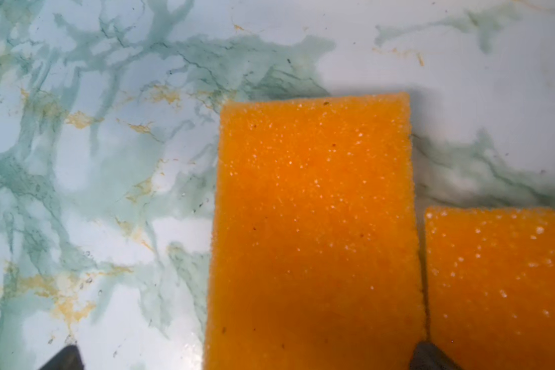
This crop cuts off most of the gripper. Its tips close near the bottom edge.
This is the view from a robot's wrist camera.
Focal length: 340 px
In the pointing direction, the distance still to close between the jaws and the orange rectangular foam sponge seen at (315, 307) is 0.8 inches.
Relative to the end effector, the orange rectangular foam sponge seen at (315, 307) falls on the right.
